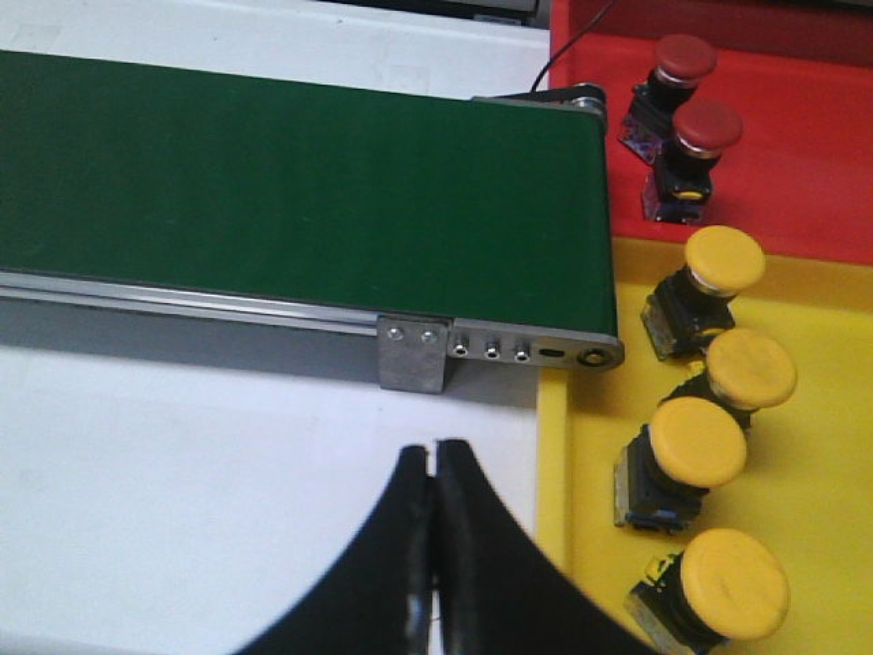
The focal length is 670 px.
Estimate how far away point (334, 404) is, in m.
0.35
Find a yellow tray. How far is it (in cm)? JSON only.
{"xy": [801, 497], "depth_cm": 33.9}
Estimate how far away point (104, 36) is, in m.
0.51
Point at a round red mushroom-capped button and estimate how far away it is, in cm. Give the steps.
Position in the image: (684, 55)
Endpoints: (656, 57), (716, 57)
Apparent size = 716 − 656 = 60 px
Physical size ≈ 3.6 cm
Depth = focal length × physical size ÷ apparent size = 670 × 3.6 ÷ 60 = 40.2 cm
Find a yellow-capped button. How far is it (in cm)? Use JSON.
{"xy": [734, 583], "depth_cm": 24.1}
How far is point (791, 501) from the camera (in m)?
0.34
